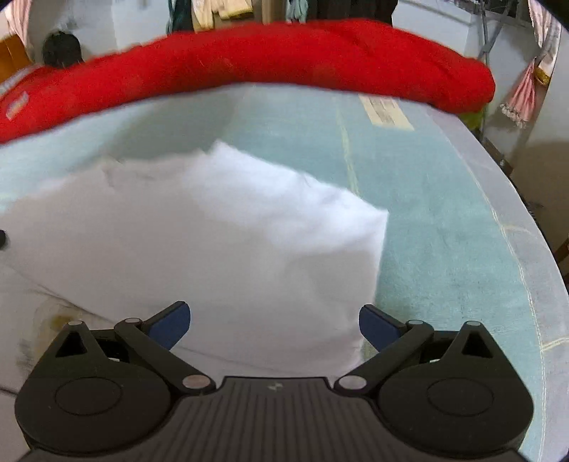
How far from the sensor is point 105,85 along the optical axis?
0.423 metres

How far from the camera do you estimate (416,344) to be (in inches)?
2.86

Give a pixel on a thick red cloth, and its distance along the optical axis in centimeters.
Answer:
(285, 53), 40.4 centimeters

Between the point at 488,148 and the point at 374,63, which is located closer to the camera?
the point at 374,63

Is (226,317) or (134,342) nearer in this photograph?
(134,342)

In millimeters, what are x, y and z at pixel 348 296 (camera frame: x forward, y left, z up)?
(172, -48, -36)

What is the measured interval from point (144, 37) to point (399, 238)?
2625 millimetres

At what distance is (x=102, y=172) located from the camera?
0.274 m

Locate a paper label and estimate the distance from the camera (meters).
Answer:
[386, 110], 0.393 meters

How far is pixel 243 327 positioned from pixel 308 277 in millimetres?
57

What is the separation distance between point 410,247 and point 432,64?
45.2cm

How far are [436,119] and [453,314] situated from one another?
409 millimetres

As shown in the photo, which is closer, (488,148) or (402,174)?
(402,174)

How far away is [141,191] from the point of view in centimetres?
24.0

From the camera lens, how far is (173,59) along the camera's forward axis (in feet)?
1.343

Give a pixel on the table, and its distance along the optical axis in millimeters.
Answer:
(445,213), 234 millimeters

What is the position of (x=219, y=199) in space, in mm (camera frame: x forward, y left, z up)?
(228, 51, 39)

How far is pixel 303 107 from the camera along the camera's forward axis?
0.383 meters

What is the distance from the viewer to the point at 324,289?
6.93 inches

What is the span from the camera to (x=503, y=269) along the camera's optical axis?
0.617 feet
